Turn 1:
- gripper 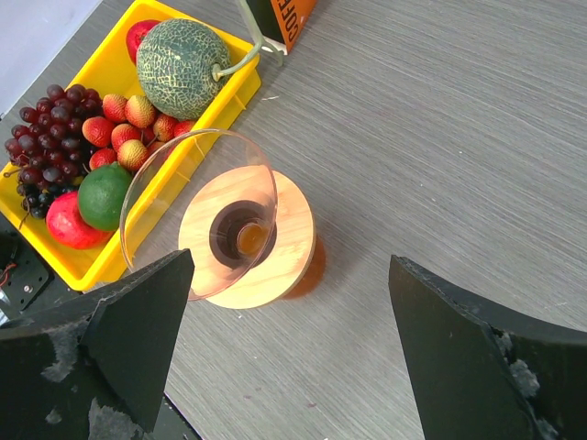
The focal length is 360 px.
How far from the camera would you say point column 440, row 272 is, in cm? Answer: Approximately 37.9 centimetres
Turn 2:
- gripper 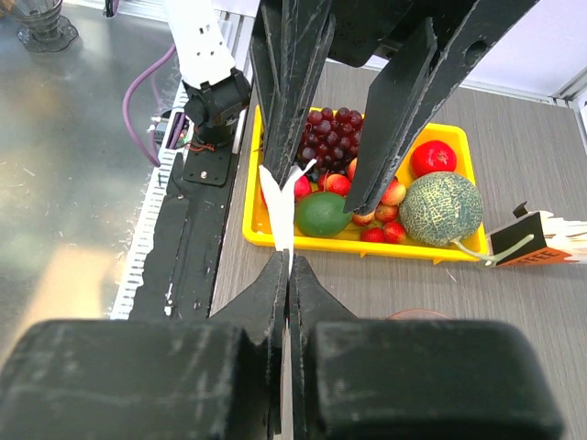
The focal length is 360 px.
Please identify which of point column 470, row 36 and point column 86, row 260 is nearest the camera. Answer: Point column 470, row 36
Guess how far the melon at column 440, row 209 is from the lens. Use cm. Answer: Approximately 50.1 centimetres
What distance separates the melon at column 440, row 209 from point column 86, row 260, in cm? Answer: Approximately 50.8 centimetres
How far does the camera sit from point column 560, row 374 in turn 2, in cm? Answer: Approximately 54.7 centimetres
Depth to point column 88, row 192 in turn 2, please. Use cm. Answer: Approximately 55.1 centimetres
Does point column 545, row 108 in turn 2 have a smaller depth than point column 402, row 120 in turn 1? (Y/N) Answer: N
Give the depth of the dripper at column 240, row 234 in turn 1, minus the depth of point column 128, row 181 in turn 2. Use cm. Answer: -26.4 centimetres
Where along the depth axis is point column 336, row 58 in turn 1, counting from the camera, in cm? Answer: Approximately 48.5 centimetres
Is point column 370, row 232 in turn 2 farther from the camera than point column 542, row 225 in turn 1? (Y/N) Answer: Y
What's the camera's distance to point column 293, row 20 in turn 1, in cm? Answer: Approximately 47.8 centimetres
